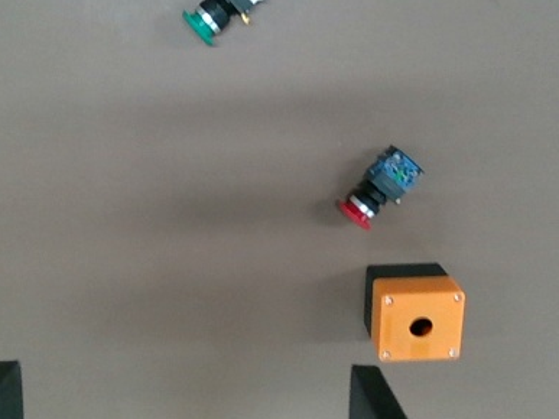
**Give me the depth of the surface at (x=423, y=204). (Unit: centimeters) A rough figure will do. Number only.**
57

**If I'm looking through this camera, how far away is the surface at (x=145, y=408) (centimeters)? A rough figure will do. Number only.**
63

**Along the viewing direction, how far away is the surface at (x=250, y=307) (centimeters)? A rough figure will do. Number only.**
59

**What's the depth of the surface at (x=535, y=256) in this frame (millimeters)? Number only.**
599

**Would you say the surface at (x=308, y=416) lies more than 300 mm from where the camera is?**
yes

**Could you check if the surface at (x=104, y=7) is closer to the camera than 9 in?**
no

